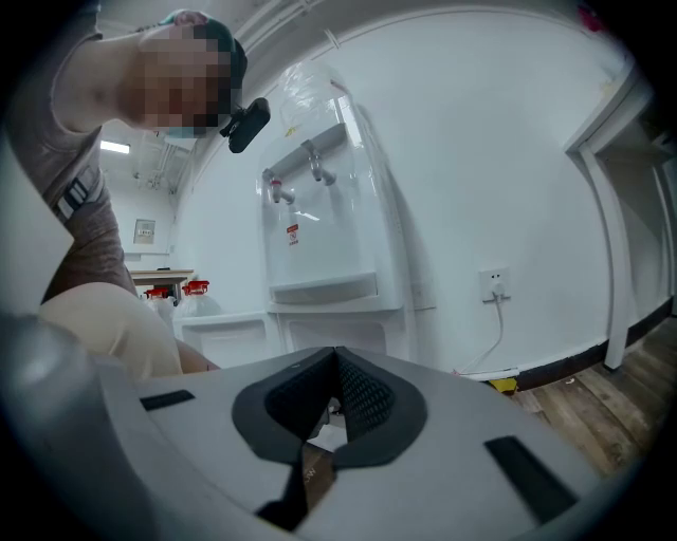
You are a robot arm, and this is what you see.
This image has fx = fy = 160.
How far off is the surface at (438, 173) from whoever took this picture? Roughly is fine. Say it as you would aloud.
Forty-one centimetres
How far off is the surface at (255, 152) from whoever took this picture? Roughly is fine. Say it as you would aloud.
Ninety-one centimetres
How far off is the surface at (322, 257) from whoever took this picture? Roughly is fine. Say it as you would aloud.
Thirty centimetres
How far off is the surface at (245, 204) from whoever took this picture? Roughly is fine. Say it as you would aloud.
Ninety-one centimetres
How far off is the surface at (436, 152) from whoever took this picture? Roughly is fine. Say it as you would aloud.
Forty-one centimetres
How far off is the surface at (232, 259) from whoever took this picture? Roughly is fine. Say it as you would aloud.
Ninety-seven centimetres
